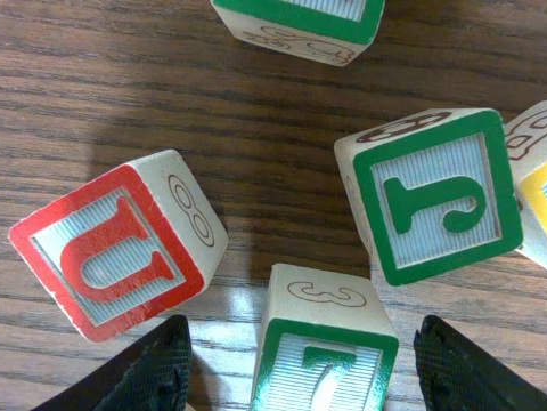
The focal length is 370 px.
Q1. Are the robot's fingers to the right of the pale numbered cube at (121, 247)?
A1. Yes.

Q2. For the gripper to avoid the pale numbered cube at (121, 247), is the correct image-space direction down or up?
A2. down

